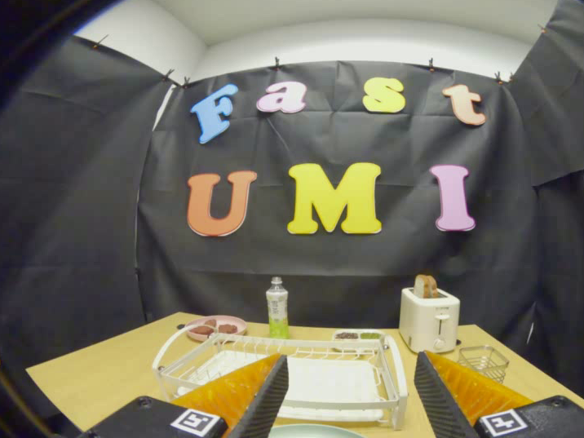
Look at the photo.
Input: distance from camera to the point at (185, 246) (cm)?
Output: Close to 104.0 cm.
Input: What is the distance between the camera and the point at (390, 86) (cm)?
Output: The camera is 99.9 cm from the point at (390, 86).
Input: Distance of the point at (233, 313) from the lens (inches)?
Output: 37.7 in from the camera.
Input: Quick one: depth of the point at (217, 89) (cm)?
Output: Somewhere near 118.9 cm.
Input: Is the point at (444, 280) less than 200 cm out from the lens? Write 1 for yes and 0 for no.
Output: 1
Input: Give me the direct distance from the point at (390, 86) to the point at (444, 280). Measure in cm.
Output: It comes to 99.8 cm.
